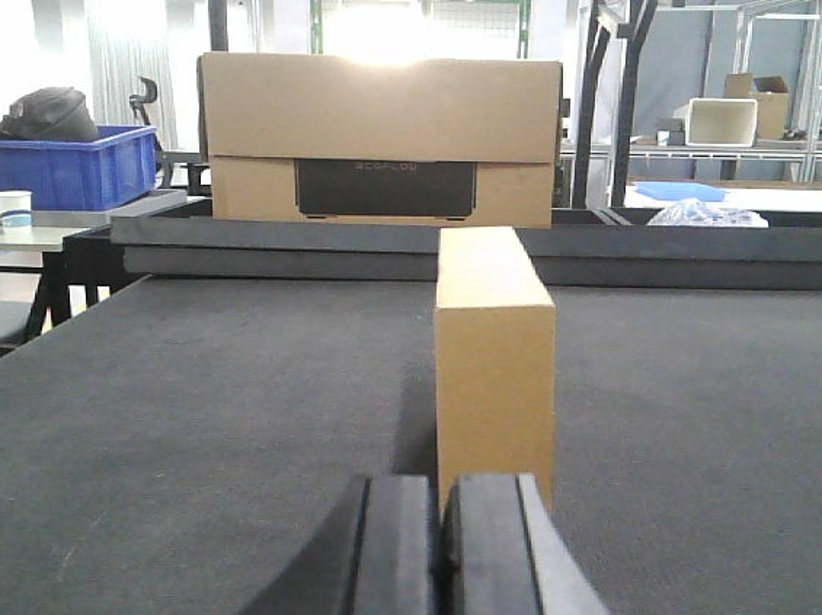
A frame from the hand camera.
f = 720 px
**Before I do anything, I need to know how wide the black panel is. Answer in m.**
0.07 metres

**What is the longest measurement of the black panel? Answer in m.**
0.25 metres

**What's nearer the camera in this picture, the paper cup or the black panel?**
The black panel

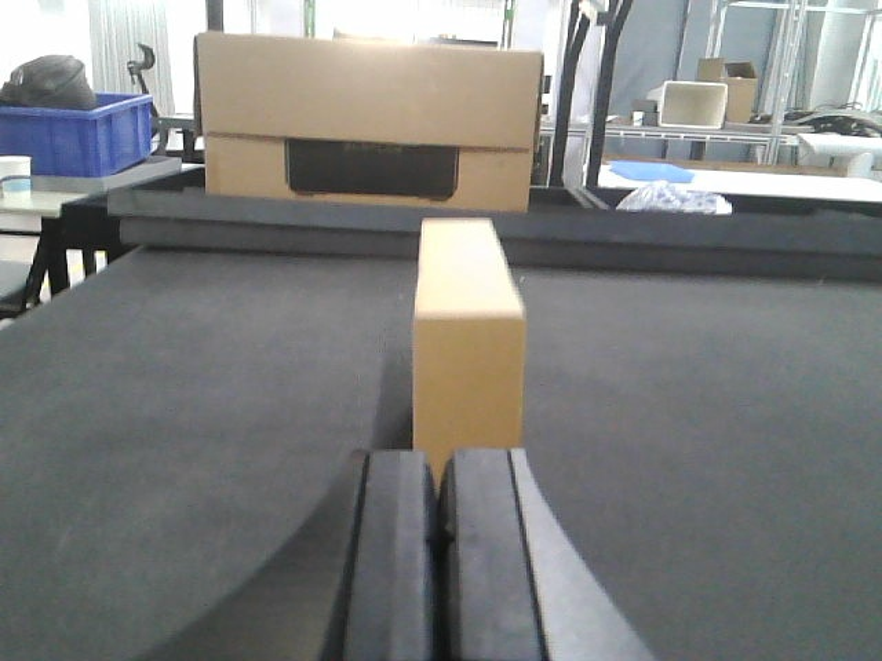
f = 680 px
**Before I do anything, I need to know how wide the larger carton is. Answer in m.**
0.22 metres

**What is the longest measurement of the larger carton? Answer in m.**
0.49 metres

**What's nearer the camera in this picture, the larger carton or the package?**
The package

